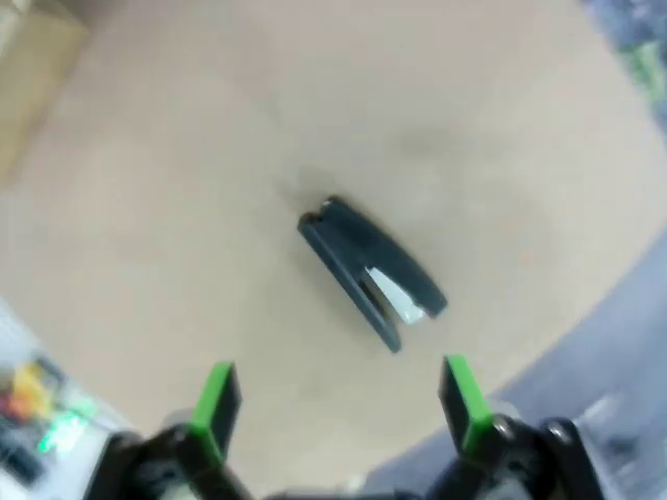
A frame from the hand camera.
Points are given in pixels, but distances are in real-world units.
Prompt: distance between the point at x=70, y=249 and the point at x=192, y=85?
Response: Around 18.2cm.

Prompt: Could you estimate how far the point at x=70, y=249 is from the camera?
Response: That's 28.0cm.

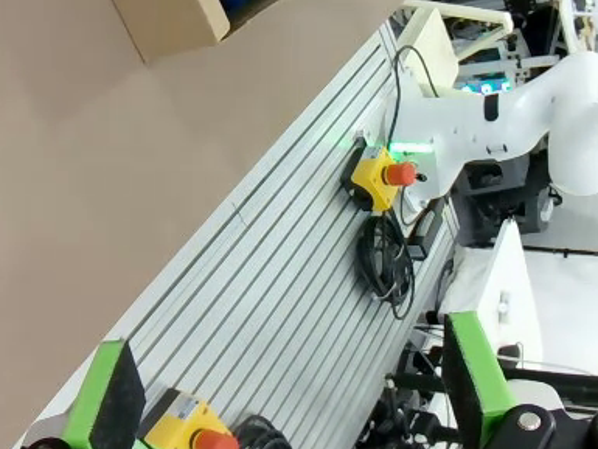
Prompt: distance between the point at x=370, y=112 and the point at x=462, y=132?
Response: Around 15.9cm.

Prompt: Could you estimate how far the point at x=370, y=112 is from the camera?
Response: That's 93.6cm.

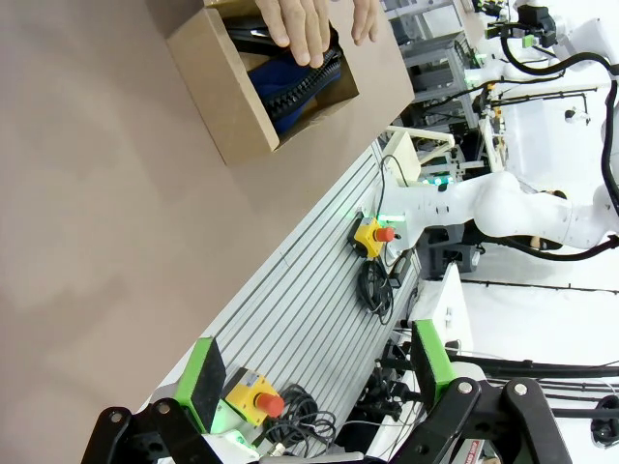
Prompt: distance between the point at x=378, y=285 and the point at x=545, y=131?
Response: Around 214.5cm.

Prompt: Could you estimate how far the point at x=378, y=285 is from the camera?
Response: That's 94.5cm.

